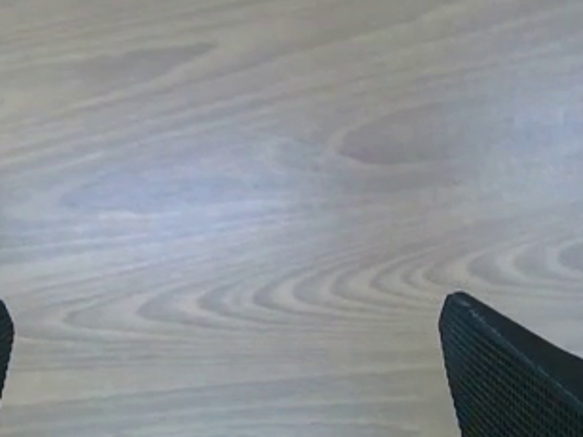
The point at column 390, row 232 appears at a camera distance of 372 mm.
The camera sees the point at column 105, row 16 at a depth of 410 mm.
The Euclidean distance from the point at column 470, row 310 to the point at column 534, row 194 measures 239 mm.
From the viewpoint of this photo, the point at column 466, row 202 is 365 mm away.
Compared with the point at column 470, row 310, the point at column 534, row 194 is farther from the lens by 222 mm.
